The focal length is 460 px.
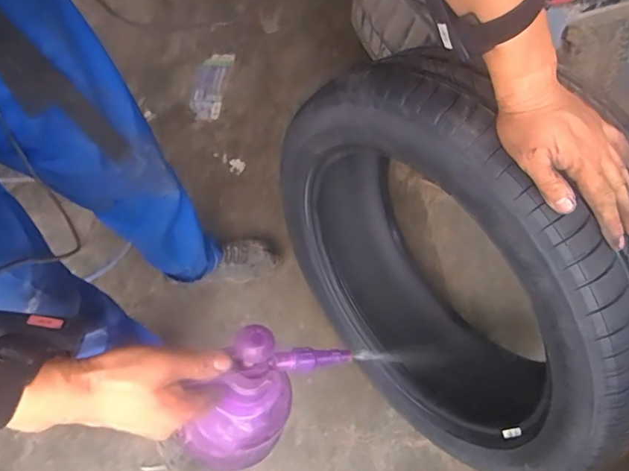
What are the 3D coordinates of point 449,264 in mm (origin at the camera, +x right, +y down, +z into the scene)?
(330, 70, 1097)

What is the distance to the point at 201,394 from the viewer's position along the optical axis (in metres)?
0.41

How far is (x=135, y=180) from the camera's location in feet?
2.48

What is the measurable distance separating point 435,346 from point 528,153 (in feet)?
1.91

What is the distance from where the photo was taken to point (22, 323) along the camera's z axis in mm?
389

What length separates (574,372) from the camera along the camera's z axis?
0.44 m

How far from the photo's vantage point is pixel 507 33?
36.7 cm

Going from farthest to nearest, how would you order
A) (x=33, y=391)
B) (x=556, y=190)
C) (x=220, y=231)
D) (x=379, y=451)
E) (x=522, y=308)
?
(x=220, y=231) > (x=522, y=308) > (x=379, y=451) > (x=556, y=190) > (x=33, y=391)

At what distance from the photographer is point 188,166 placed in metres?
1.31

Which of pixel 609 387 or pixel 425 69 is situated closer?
pixel 609 387

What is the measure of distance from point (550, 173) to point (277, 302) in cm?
78.5

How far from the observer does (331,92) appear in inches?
23.21

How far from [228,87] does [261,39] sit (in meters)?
0.24

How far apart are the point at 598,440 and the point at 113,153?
0.72 metres

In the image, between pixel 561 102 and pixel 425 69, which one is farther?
pixel 425 69

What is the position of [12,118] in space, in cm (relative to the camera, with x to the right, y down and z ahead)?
(-35.3, -13.7, 58.1)

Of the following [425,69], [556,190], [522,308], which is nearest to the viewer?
[556,190]

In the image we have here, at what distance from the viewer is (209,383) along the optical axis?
419 millimetres

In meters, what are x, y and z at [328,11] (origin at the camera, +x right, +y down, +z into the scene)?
(0.052, -0.775, 1.618)

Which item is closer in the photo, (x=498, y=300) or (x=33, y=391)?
(x=33, y=391)

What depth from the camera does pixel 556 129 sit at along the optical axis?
1.283ft

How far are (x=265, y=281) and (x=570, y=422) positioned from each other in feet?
2.41

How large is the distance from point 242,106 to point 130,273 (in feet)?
1.88
